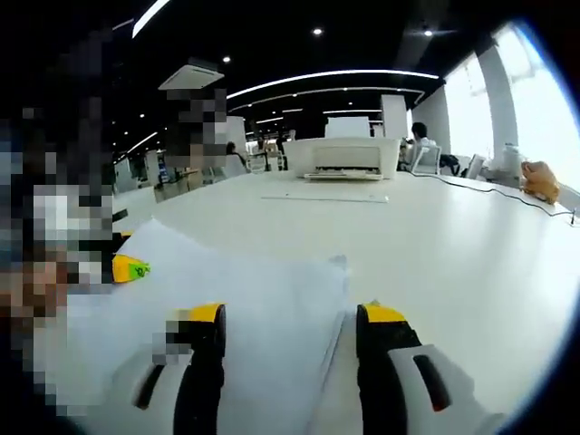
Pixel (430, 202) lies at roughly 13.3 inches from the camera.
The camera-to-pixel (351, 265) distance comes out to 7.0 inches.
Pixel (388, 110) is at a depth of 165.4 inches.
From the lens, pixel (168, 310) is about 5.0 inches away.
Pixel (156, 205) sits 22.8 inches from the camera.
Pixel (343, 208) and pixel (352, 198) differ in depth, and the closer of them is pixel (343, 208).
